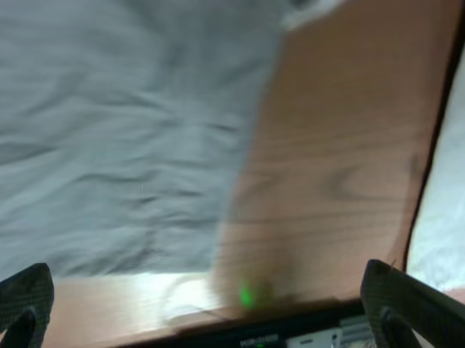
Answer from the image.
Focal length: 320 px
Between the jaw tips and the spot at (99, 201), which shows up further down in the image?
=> The jaw tips.
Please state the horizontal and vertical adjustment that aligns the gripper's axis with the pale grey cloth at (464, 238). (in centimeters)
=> Right: 28.5 cm, down: 13.7 cm.
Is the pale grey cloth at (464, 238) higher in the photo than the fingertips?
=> Yes.
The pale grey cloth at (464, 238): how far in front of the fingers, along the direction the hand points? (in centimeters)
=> 21.2 cm.
